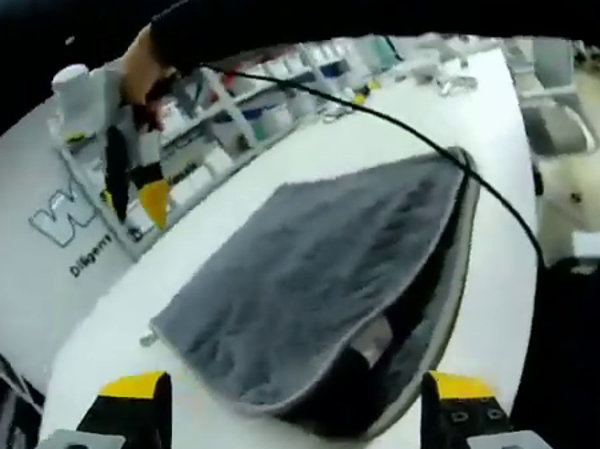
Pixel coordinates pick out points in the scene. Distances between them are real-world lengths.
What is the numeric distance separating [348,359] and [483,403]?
75 millimetres

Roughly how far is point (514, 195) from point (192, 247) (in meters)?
0.626

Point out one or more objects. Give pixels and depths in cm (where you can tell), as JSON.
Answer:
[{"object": "grey folded towel", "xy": [315, 267], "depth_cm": 24.8}, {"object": "black cable", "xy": [428, 143]}]

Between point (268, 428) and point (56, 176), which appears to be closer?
point (268, 428)

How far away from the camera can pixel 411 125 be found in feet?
1.747

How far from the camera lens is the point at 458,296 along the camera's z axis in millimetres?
157

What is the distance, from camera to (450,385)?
0.084 m

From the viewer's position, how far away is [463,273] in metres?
0.169

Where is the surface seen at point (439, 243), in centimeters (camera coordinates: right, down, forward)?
(10.7, 1.2, 19.9)

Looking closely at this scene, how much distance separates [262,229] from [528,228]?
0.319 metres

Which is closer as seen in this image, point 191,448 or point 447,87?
point 191,448

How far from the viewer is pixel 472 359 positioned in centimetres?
11.9

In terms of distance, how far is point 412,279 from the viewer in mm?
164

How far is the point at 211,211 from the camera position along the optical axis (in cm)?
88.1

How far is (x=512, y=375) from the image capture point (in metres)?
0.096

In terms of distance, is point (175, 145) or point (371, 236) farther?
point (175, 145)

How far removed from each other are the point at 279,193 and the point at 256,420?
1.282 feet

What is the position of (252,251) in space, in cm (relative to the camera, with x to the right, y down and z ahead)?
(-5.8, 3.3, 34.6)
